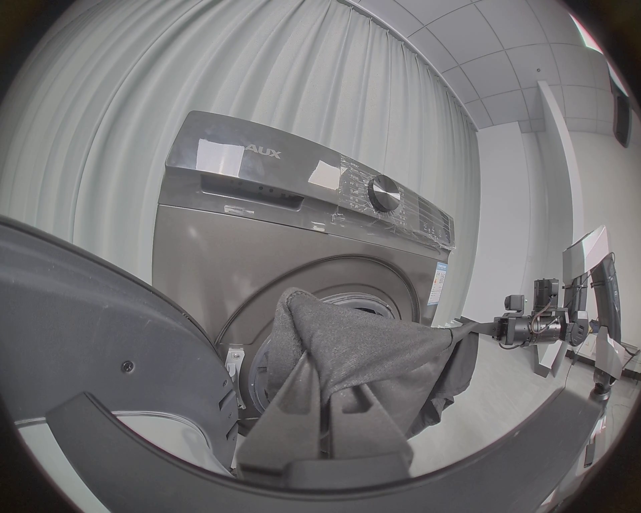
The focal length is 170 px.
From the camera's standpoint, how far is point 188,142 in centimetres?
14.1

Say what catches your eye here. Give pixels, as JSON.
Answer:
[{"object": "garment", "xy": [361, 341]}]

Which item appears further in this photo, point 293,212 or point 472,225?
point 472,225

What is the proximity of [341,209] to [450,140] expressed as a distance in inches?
79.09

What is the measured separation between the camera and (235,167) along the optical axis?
16.6 centimetres

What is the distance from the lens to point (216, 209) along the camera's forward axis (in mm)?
171

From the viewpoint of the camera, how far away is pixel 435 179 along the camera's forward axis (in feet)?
3.934

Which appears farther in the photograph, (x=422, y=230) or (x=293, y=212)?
(x=422, y=230)

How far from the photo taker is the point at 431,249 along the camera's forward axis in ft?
1.137

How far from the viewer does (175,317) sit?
0.102 m

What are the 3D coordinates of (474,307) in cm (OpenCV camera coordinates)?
(208.3, 69.7, 178.0)

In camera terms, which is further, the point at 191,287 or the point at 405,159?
the point at 405,159

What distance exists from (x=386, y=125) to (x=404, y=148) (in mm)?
201

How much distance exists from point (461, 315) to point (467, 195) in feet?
5.258

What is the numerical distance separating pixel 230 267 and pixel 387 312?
0.935 feet

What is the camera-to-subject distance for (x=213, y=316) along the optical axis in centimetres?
18.9

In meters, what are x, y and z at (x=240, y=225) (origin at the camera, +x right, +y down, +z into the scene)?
(-0.090, -0.035, 0.186)

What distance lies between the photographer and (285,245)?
21.3cm
